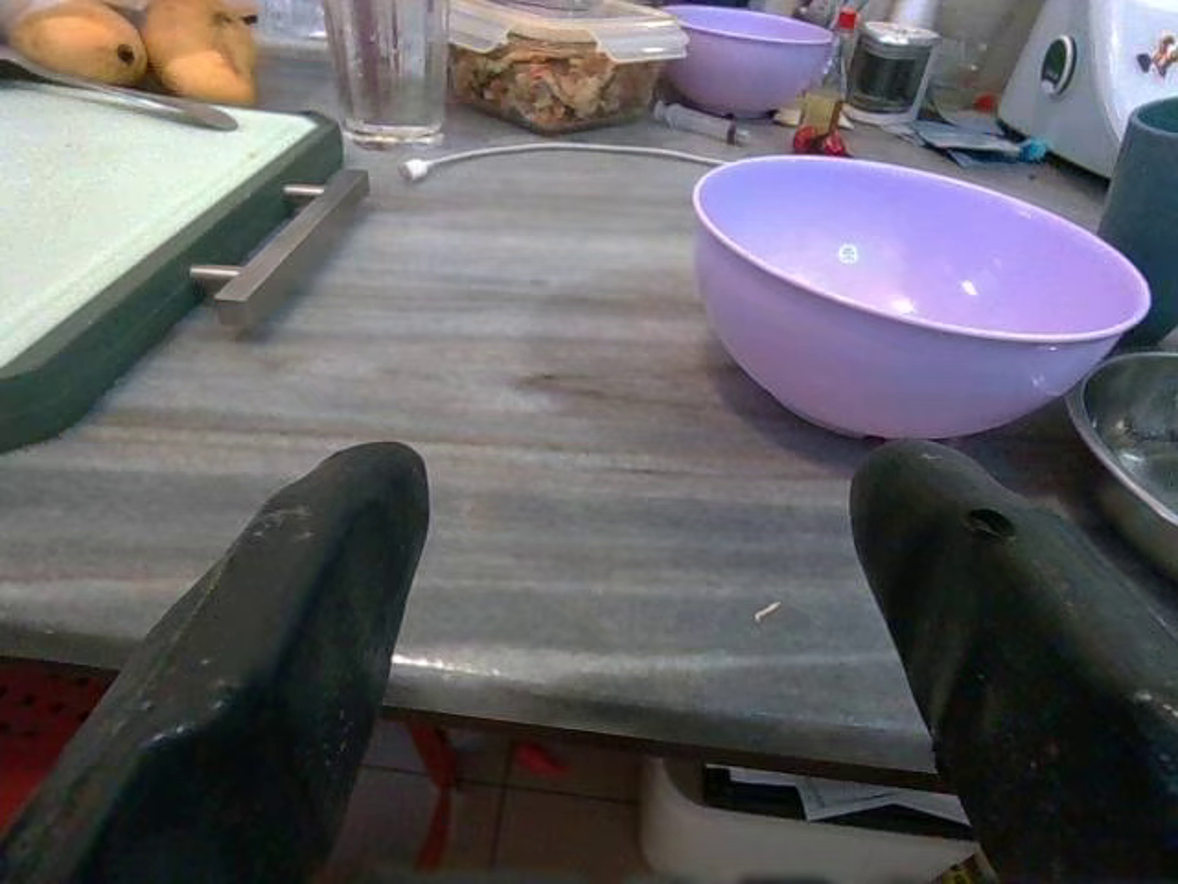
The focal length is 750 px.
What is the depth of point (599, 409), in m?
0.23
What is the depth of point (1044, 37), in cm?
53.2
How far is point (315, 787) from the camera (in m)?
0.07
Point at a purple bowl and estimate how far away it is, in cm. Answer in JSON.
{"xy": [915, 284], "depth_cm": 27.5}
